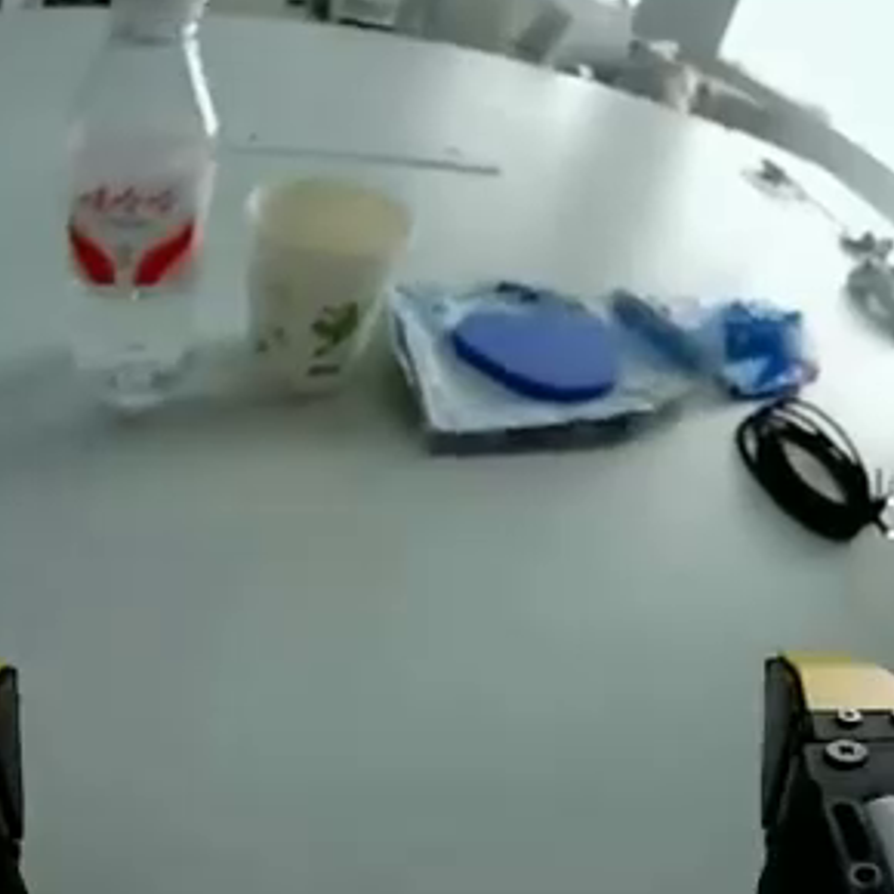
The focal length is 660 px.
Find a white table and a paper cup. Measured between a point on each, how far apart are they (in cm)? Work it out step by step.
White table: at (245, 648), depth: about 20.3 cm
Paper cup: at (325, 275), depth: about 25.0 cm
Offset in the image plane: about 13.2 cm
Depth offset = 25.0 - 20.3 = 4.7 cm
Distance = sqrt(offset in the image plane^2 + depth offset^2) = sqrt(13.2^2 + 4.7^2) = 14.0 cm
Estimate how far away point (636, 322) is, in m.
0.41
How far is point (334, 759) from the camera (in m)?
0.18
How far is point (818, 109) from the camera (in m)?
1.95
